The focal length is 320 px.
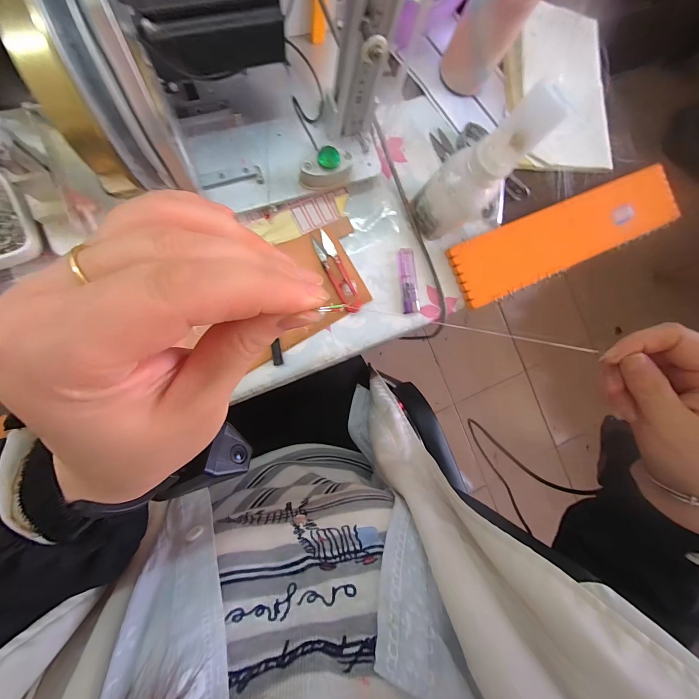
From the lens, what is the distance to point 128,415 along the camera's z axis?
101 mm

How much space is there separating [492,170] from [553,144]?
0.222 meters

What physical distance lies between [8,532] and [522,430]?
134.7cm

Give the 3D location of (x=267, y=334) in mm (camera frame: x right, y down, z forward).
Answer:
(-28, -5, 109)

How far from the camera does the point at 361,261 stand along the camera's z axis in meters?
0.382

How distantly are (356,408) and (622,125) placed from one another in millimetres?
1861

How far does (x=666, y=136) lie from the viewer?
4.251 feet

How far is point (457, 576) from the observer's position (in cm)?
19.1

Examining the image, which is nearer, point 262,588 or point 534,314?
point 262,588

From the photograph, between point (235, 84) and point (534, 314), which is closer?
point (235, 84)

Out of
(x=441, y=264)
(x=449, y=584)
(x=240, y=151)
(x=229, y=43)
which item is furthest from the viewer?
(x=441, y=264)

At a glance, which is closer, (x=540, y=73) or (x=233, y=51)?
(x=233, y=51)

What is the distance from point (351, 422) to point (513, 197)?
37.1cm

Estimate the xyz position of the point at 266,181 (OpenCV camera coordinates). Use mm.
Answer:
(-90, -183, 348)

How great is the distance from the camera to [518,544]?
0.647 feet

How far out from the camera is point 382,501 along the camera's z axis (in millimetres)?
258

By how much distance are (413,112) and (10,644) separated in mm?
565

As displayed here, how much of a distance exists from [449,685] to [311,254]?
14.14 inches

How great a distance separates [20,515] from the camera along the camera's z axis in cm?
13.7

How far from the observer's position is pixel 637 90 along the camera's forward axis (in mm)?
1309

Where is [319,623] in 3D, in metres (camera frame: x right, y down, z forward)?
(-0.018, 0.162, 0.190)

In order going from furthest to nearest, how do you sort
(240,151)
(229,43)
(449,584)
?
(240,151) > (229,43) > (449,584)

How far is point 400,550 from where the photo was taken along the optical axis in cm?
21.6
